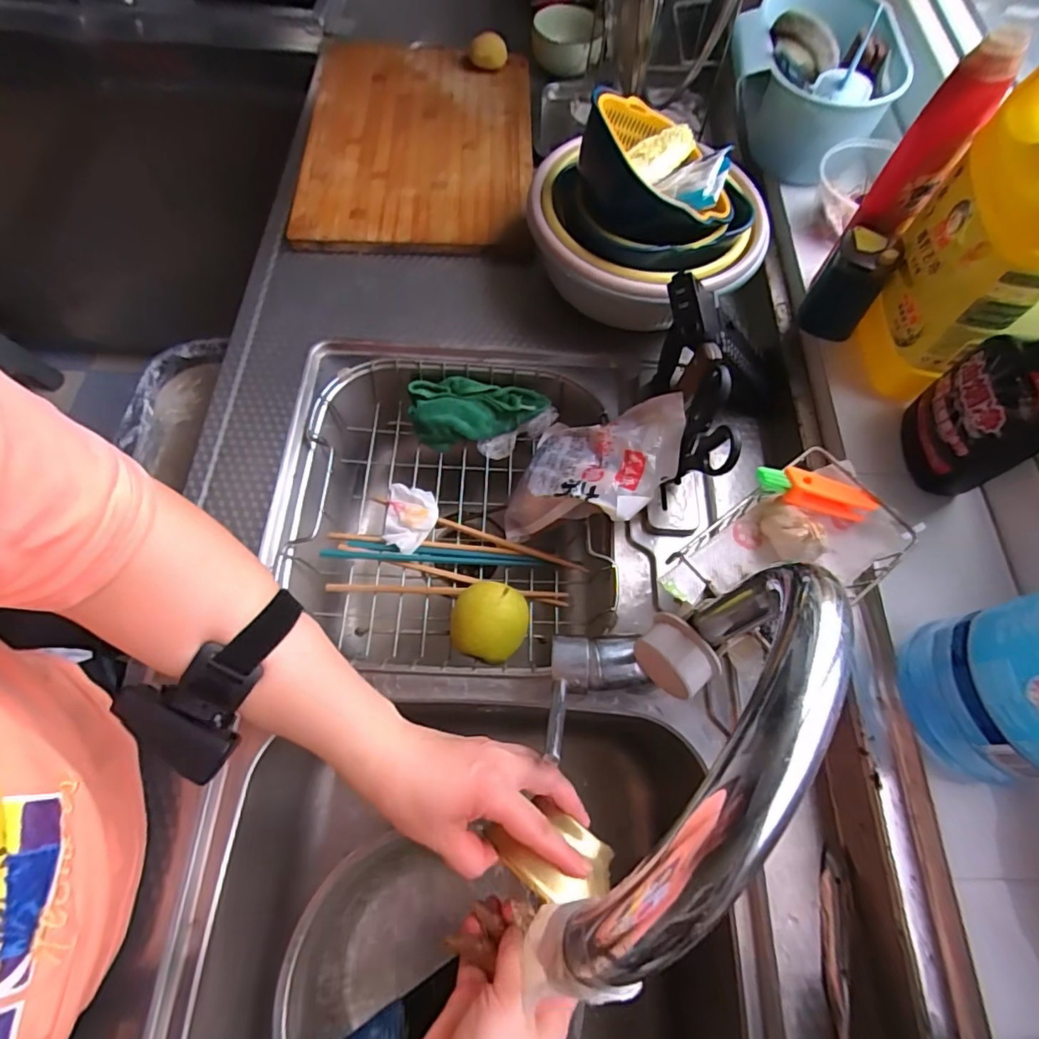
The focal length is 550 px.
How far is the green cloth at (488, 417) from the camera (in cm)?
61.0
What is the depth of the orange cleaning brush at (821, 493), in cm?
40.8
